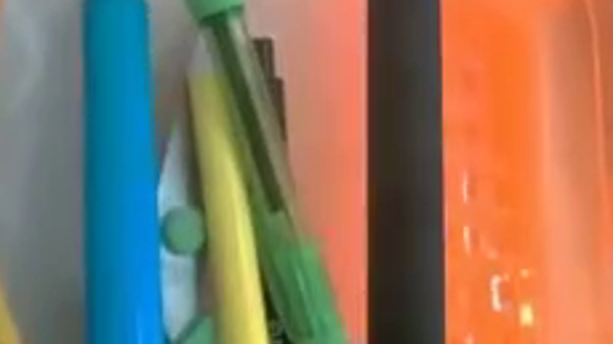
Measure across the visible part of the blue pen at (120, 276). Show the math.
Physical size ≈ 1.3 cm
Endpoints: (85, 277), (157, 275)
Size in pixels = sqrt((157 - 85)^2 + (277 - 275)^2) = 72 px
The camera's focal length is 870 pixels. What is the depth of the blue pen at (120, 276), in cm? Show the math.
Distance = focal length * physical size / size in pixels = 870 * 1.3 / 72 = 15.7 cm
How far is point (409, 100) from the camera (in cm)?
10.4
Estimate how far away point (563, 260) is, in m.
0.301
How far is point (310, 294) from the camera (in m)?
0.188
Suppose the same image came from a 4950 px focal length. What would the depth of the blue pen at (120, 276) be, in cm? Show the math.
Distance = focal length * physical size / size in pixels = 4950 * 1.3 / 72 = 89.4 cm
